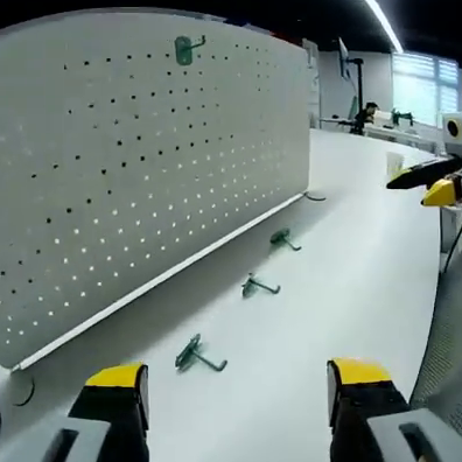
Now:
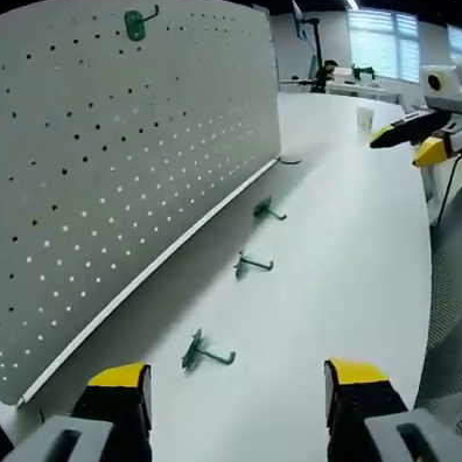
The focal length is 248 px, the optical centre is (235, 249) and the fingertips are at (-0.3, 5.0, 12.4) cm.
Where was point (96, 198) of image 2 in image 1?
[127, 201]
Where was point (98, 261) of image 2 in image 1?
[119, 258]
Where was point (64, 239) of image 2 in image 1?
[92, 231]
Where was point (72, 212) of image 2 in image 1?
[104, 209]
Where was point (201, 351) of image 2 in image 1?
[196, 354]
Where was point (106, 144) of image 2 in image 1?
[144, 154]
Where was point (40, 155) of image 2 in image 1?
[84, 152]
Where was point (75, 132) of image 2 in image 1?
[118, 138]
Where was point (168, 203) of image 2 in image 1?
[192, 218]
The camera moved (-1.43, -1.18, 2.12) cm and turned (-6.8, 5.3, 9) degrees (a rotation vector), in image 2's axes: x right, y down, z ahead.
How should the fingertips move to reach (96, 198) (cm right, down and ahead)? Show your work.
Same point in image 1: (127, 201)
Lens distortion: too large to triangulate
Depth ≈ 23.0 cm
Right of the camera ≈ -14.9 cm
Down from the camera ≈ -5.4 cm
From the fingertips = (right, down, depth) − fingertips = (-14.9, -5.4, 23.0) − (-0.3, 5.0, 12.4) = (-14.6, -10.4, 10.6) cm
Between the fingers? no
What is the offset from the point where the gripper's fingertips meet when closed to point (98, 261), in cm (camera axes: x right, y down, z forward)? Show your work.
Same point in image 1: (119, 258)
Lens distortion: large, but it mostly cancels out here
Corrected for the turn = (119, 258) rotated by (6.8, -5.3, -9) degrees = (91, 249)
Parallax in y = 249 − 261 = -12 px
Pixels from centre = 249 − 249 = 0 px
Depth = (focal length × move down − pixels from centre × move ahead) ÷ parallax = (248 × (-1.18) − 0 × 2.12) ÷ (-12) = (-292.64 − 0) ÷ (-12) = -292.64 ÷ (-12) = 24.4 cm
Right of the camera ≈ -15.2 cm
Down from the camera ≈ 1.3 cm
From the fingertips = (right, down, depth) − fingertips = (-15.2, 1.3, 24.4) − (-0.3, 5.0, 12.4) = (-14.9, -3.7, 12.0) cm
Between the fingers? no
